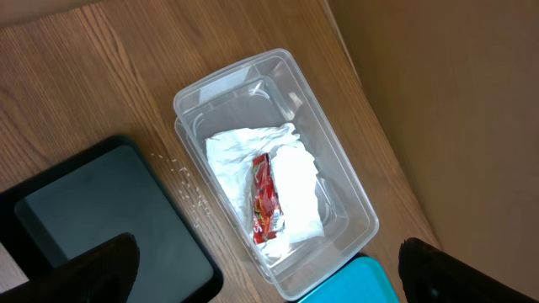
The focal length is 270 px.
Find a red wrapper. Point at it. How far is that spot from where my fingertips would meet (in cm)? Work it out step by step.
Where the fingertips would meet: pixel (268, 249), depth ≈ 9.5 cm
Red wrapper: pixel (268, 224), depth ≈ 41.0 cm
Ahead = object depth - fingertip depth = 41.0 - 9.5 = 31.5 cm
Right of the fingertips ≈ -0.3 cm
Down from the fingertips ≈ 7.4 cm
Straight-line distance = √(ahead² + right² + down²) = √(31.5² + (-0.3)² + 7.4²) = 32.4 cm
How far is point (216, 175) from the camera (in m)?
0.434
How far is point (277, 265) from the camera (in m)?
0.460
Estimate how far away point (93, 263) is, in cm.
7.2
